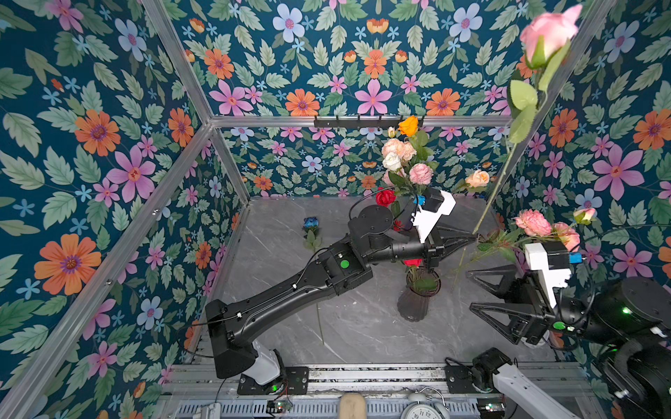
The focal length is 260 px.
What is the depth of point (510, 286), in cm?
44.7
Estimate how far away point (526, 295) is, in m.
0.39
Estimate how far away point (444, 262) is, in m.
0.47
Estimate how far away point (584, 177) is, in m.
0.76
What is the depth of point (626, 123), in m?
0.64
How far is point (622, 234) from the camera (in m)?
0.66
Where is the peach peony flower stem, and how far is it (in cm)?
(406, 150), 84.9 cm
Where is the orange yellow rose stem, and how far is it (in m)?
(409, 125), 0.823 m
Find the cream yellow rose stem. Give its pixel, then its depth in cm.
(476, 182), 68.6 cm
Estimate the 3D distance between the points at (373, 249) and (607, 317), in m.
0.33
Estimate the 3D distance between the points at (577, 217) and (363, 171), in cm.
78.9
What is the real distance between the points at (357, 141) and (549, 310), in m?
0.85
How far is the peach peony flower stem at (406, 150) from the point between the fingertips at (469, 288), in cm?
54.8
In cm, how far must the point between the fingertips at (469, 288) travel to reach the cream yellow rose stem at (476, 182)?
36.3
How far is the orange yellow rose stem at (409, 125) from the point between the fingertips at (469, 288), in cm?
57.8
